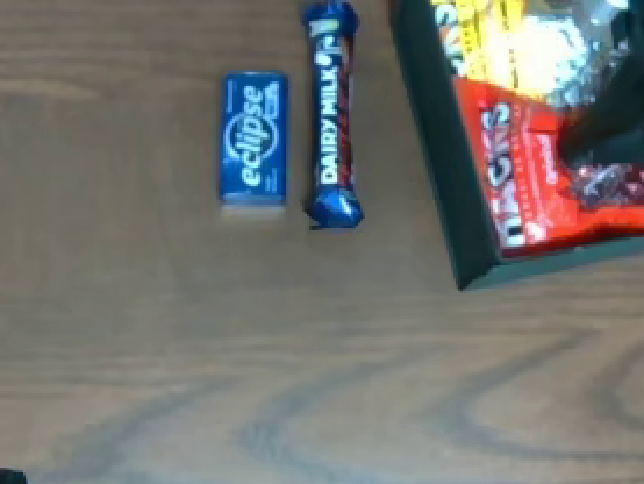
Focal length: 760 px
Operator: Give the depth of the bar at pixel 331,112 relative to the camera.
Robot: 44.8 centimetres.
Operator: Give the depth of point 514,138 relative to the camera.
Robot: 40.8 centimetres.
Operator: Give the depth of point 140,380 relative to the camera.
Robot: 44.0 centimetres.
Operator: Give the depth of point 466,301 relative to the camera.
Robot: 45.6 centimetres.
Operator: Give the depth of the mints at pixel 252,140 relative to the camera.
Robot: 45.1 centimetres.
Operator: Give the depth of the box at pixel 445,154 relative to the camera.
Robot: 43.7 centimetres.
